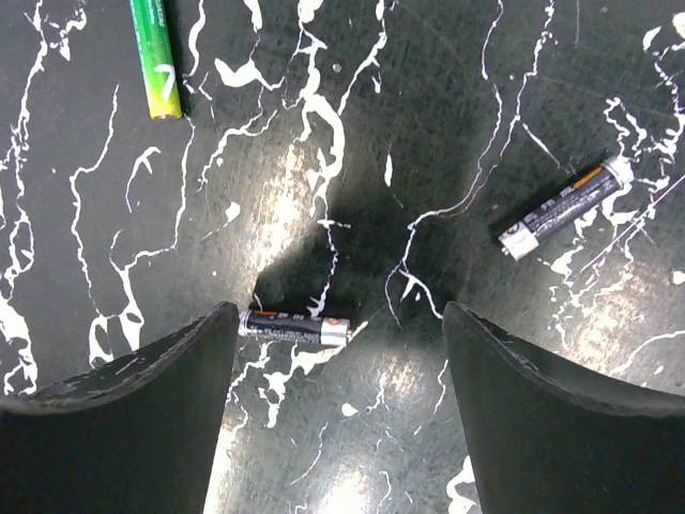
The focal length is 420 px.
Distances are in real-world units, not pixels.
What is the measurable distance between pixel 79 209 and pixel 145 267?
35mm

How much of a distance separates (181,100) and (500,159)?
4.44 inches

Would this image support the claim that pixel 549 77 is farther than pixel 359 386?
No

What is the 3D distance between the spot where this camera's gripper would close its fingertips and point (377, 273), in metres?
0.020

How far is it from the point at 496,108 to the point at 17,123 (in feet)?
0.585

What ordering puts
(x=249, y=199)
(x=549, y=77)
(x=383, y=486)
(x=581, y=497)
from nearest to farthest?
(x=581, y=497)
(x=549, y=77)
(x=249, y=199)
(x=383, y=486)

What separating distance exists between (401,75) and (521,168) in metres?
0.050

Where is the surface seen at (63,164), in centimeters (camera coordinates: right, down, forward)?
(-11.1, -3.8, 16.3)

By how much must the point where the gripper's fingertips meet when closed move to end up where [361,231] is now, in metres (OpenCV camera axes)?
(0.007, -0.030, 0.001)

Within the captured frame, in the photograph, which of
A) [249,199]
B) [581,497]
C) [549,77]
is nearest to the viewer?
[581,497]

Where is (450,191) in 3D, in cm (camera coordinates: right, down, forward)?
(3.5, -2.4, 14.2)

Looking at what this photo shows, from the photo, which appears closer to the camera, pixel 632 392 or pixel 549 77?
pixel 632 392

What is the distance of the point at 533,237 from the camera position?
0.434ft

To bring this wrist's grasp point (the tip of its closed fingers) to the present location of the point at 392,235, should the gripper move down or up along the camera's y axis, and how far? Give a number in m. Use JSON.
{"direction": "up", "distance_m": 0.029}

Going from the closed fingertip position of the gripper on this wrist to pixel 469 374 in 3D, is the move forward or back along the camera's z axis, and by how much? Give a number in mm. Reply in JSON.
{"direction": "back", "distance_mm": 29}

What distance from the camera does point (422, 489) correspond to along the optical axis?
0.566 ft

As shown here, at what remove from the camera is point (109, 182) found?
161 millimetres

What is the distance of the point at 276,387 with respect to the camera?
172mm

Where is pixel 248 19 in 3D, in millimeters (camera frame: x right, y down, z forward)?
(-33, -81, 139)

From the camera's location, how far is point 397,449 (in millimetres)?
170

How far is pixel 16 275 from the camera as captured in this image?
0.587 feet

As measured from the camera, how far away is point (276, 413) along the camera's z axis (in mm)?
175

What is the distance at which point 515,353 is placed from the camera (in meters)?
0.096

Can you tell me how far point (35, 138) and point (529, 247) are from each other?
0.187 metres

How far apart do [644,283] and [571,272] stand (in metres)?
0.024

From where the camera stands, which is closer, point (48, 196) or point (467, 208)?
point (467, 208)

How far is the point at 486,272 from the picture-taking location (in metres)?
0.147
